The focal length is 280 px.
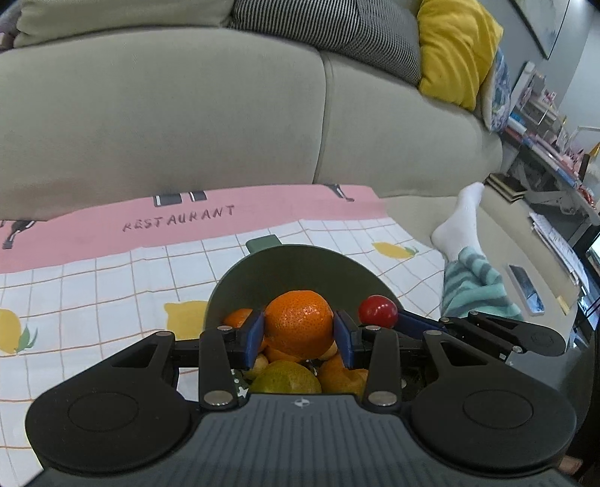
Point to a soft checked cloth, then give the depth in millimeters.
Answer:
[112,285], 262 millimeters

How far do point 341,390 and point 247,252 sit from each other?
214 millimetres

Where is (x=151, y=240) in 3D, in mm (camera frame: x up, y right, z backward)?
(12, -193, -326)

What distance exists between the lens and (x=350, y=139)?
0.539 m

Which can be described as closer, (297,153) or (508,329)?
(508,329)

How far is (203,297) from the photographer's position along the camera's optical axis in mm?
293

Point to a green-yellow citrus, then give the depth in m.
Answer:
(286,378), 0.206 m

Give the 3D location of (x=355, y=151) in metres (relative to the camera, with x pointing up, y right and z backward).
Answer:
(0.209, 0.114, -0.557)

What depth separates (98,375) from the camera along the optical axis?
5.8 centimetres

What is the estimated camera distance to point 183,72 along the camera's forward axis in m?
0.334

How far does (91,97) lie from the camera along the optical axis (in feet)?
0.896

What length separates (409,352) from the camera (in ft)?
0.299

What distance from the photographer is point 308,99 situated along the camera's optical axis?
1.509 feet

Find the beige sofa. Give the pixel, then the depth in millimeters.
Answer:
(168, 112), 349 millimeters

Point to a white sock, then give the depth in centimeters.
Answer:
(459, 224), 51.8 centimeters

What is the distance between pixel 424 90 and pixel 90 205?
0.783m

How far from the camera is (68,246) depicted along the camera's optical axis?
10.76 inches

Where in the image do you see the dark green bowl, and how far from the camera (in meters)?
(300, 262), 0.286 meters

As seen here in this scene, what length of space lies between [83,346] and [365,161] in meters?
0.593

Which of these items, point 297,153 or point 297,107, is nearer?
point 297,107

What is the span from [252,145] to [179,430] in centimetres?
45.6

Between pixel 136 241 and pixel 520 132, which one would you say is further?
pixel 520 132
